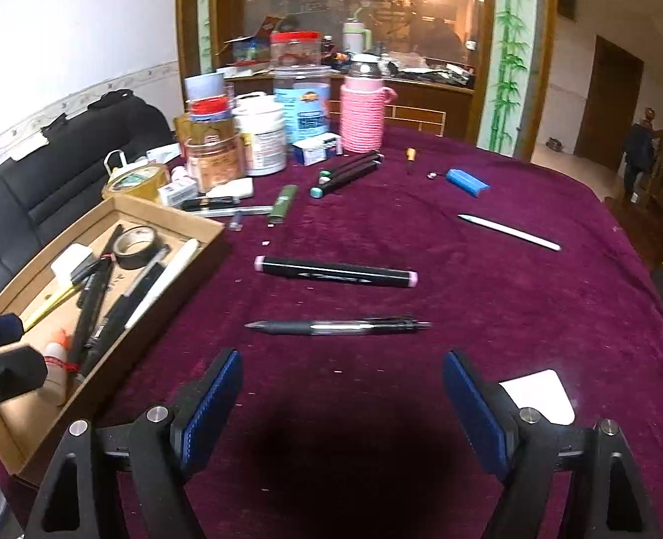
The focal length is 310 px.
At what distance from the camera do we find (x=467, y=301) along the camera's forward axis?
0.858 ft

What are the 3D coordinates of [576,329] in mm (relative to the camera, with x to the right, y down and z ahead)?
(241, 60, 226)

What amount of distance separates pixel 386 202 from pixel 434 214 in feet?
0.22

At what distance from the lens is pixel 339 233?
0.34 meters

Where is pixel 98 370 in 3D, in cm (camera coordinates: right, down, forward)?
(-16.4, 7.1, 15.9)

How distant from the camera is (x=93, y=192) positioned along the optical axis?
948 millimetres

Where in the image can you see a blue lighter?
(468,183)

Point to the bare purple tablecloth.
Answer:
(497, 304)

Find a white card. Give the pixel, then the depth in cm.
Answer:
(541, 396), 15.5 cm

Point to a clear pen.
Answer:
[337, 326]

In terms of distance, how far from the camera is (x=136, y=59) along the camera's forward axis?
1115 millimetres

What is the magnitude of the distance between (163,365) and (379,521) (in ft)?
0.62

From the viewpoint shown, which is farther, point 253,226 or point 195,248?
point 253,226

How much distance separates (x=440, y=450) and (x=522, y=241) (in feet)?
0.95

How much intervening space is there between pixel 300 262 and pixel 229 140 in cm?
22.3

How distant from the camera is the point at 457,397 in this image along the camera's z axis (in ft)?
0.30

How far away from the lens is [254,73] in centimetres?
118.5

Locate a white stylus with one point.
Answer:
(509, 232)

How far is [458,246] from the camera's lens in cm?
32.5

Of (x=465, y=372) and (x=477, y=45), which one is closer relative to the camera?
(x=465, y=372)

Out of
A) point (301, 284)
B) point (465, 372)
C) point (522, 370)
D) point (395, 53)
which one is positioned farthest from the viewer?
point (395, 53)

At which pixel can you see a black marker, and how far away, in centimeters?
[337,272], 27.3 centimeters

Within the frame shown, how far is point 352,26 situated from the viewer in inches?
41.61
